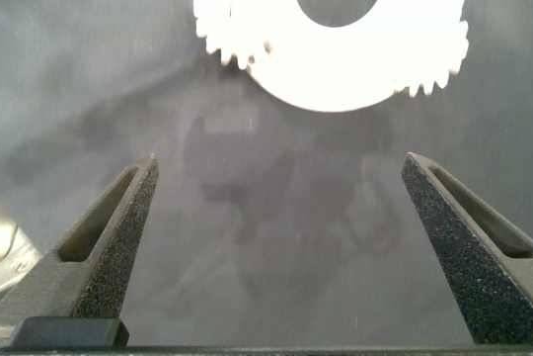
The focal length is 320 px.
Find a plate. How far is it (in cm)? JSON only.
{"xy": [326, 84], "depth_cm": 19.5}
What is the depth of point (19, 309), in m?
0.064
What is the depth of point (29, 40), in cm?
21.5
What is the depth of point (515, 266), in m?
0.074
